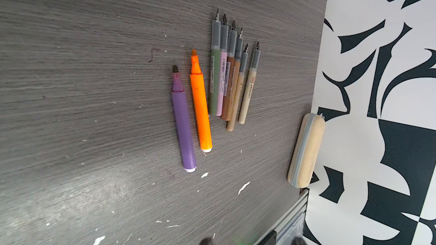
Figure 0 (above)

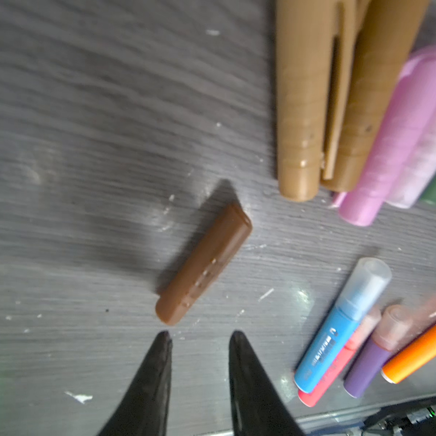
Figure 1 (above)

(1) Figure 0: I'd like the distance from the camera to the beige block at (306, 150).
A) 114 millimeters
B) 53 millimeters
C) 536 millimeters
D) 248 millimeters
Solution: C
